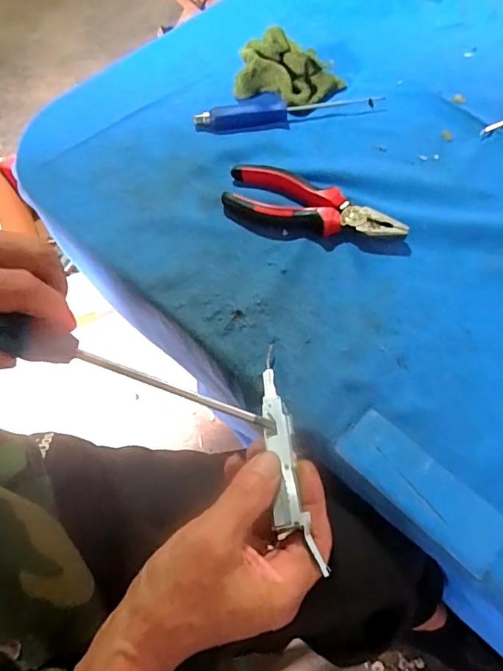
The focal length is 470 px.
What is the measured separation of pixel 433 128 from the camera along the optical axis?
450 mm

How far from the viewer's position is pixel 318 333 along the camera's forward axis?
36.2 cm

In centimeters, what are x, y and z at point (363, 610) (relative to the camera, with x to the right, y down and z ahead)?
(8.3, 20.0, 35.7)

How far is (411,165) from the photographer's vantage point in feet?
1.424

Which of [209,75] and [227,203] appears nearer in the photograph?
[227,203]

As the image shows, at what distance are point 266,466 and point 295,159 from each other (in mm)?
287

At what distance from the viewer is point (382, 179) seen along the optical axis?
1.408 ft

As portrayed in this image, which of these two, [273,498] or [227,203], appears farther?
[227,203]

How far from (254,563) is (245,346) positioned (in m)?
0.146

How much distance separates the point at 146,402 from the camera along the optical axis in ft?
3.383

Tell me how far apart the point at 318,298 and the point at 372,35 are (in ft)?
1.184

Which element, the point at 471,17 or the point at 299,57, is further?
the point at 471,17

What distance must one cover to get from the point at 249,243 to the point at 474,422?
224 mm

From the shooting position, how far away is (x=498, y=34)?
1.685 feet

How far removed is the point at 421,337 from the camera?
36.0 cm

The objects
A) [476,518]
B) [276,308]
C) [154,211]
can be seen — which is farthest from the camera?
[154,211]

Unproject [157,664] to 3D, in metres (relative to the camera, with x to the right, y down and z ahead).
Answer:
(-0.048, 0.170, 0.263)

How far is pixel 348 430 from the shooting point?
0.329m

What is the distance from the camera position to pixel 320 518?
0.303 m

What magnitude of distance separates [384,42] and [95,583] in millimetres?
591

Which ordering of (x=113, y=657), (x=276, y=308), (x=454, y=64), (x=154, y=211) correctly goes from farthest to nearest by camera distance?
(x=454, y=64) > (x=154, y=211) > (x=276, y=308) > (x=113, y=657)

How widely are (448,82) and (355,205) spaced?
0.715ft

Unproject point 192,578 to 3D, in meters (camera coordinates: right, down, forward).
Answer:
(-0.031, 0.128, 0.263)
